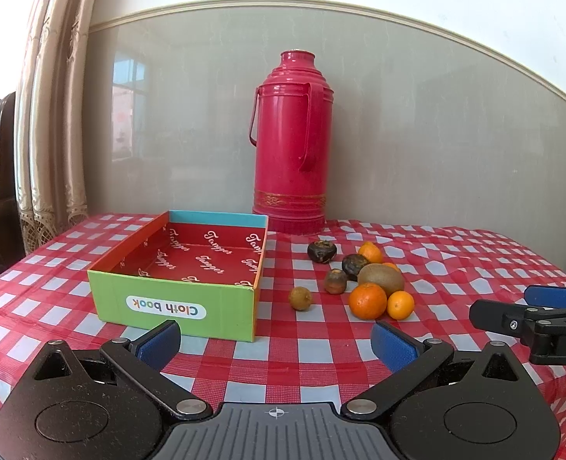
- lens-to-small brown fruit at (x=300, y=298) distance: 29.9 centimetres
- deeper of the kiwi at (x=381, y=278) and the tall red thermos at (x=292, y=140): the tall red thermos
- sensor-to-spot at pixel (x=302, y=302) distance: 29.9 centimetres
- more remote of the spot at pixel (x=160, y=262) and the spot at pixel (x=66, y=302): the spot at pixel (x=160, y=262)
